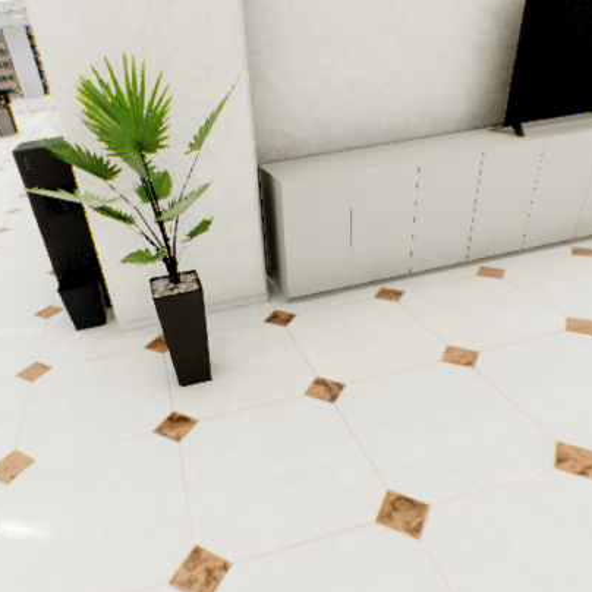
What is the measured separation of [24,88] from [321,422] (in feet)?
89.4

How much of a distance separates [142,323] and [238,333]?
64cm

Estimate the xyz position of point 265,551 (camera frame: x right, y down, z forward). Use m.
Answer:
(-0.11, 0.90, 1.58)

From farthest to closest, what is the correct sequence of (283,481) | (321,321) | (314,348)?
(321,321)
(314,348)
(283,481)

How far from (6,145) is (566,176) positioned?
11.0 metres

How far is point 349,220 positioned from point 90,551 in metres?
2.25

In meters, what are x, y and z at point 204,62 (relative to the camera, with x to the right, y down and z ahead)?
(-0.48, -1.18, 2.44)

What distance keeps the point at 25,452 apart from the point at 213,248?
5.00 ft

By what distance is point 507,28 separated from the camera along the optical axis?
336 centimetres

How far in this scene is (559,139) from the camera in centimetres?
324

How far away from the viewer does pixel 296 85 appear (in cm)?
304

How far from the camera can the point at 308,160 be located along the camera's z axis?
3169 millimetres

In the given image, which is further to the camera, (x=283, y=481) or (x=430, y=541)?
(x=283, y=481)

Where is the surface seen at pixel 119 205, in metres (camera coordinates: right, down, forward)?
(-1.00, -0.50, 2.59)

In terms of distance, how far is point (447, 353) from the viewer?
2.57m

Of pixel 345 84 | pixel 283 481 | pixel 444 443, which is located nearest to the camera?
pixel 283 481

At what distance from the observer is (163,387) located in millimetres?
2395

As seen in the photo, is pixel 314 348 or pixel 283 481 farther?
pixel 314 348

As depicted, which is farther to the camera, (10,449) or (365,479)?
(10,449)

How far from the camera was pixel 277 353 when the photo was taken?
8.62 ft

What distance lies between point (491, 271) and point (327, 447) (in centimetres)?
200

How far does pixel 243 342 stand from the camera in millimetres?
2746

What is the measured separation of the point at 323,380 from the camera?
2.41 meters
